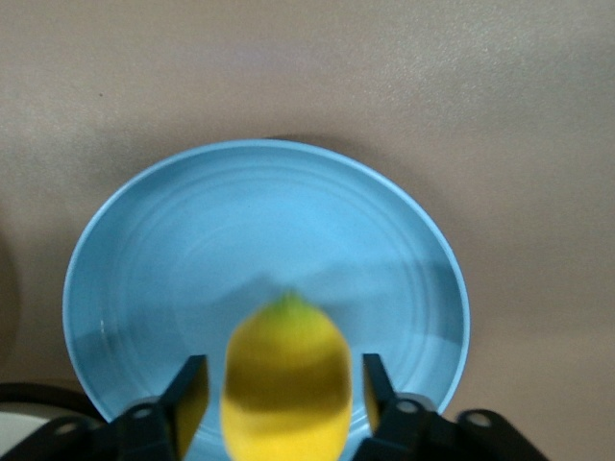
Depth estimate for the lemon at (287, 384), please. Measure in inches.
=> 5.5
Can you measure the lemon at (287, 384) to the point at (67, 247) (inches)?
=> 5.5
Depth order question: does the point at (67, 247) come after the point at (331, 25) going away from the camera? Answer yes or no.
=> Yes
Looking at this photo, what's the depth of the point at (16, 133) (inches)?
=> 7.0
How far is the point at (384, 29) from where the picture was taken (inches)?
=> 6.3
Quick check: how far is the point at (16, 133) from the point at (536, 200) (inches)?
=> 10.0
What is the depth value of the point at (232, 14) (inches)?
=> 6.3
